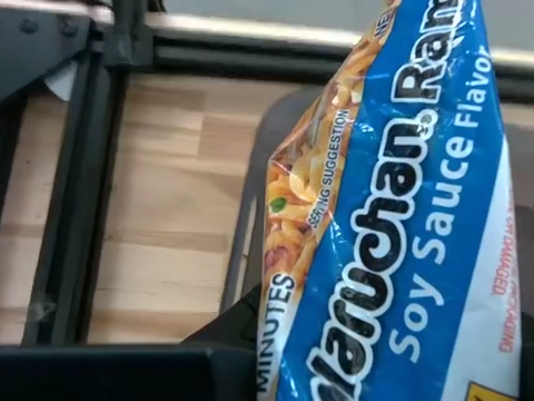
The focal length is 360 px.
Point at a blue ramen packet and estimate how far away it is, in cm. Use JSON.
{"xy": [407, 212], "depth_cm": 6.0}
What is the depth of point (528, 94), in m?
0.233
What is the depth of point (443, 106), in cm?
6.3
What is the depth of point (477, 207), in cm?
5.6
